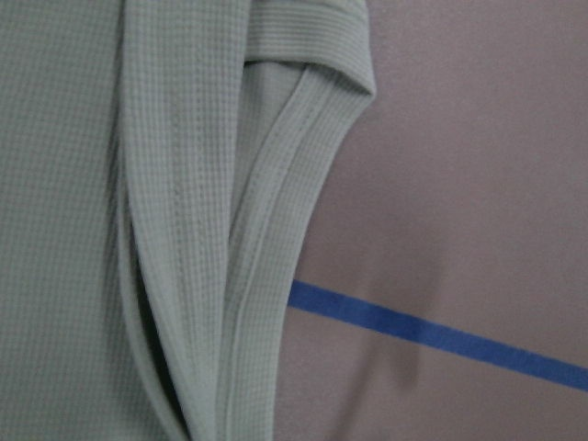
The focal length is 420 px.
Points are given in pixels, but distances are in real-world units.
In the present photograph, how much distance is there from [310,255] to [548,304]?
4.30 inches

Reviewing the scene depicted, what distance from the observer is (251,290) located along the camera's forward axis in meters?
0.148

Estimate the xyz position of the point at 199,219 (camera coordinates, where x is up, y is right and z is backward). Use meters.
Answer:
(0.000, -0.031, -0.136)

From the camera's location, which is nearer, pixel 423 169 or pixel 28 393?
pixel 28 393

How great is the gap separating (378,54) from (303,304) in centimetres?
9.4

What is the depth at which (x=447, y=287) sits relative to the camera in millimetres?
168

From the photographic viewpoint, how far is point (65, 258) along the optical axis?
13.2 centimetres

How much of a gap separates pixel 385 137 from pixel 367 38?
35mm

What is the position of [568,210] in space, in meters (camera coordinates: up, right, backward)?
(0.004, 0.116, -0.180)

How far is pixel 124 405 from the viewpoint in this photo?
0.140m

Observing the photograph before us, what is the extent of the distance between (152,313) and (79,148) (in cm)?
5.6

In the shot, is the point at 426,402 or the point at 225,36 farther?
the point at 426,402

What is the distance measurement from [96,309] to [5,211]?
0.130ft

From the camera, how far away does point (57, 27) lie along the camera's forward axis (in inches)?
4.98

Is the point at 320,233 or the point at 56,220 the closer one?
the point at 56,220

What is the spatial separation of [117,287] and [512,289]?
0.153 metres

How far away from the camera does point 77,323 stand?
0.133m

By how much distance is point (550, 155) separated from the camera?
175 mm

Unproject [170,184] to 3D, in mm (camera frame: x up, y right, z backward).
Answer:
(11, -39, -133)

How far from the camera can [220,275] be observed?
5.57 inches

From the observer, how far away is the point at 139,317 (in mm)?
137
